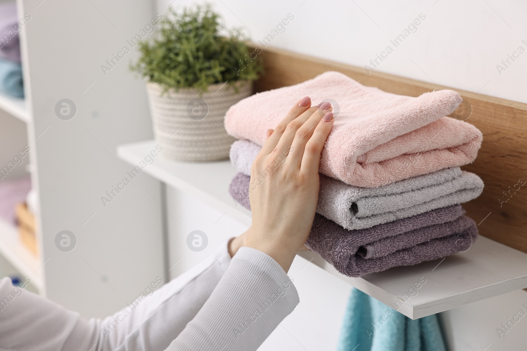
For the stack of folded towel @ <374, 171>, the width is 21 cm.
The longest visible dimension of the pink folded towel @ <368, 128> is 29 cm.
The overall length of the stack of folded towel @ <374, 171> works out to 31 cm.
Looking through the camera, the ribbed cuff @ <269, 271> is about 82 cm away.
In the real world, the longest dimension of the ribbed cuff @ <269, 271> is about 9 cm.
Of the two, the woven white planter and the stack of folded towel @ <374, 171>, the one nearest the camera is the stack of folded towel.
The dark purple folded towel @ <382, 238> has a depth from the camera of 79 cm.
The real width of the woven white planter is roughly 17 cm.
